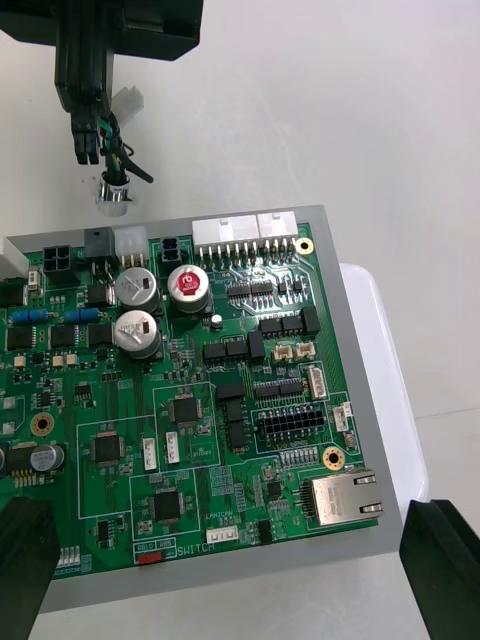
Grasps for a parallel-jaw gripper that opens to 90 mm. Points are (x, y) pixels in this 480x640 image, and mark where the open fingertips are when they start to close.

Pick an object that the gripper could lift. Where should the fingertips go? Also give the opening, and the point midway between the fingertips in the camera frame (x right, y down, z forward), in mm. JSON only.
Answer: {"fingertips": [[238, 204], [251, 278]], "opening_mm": 41, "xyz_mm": [5, -39, 190]}

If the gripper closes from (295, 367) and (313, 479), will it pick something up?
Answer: No

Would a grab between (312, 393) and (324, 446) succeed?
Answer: Yes

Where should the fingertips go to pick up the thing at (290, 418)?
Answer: [[289, 399], [293, 449]]

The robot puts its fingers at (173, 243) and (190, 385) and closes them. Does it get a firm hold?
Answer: Yes

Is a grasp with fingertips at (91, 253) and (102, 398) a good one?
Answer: No

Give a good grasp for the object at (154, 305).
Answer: [[94, 343], [235, 290]]

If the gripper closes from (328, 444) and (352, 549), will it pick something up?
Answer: Yes

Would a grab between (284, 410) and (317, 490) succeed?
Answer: No

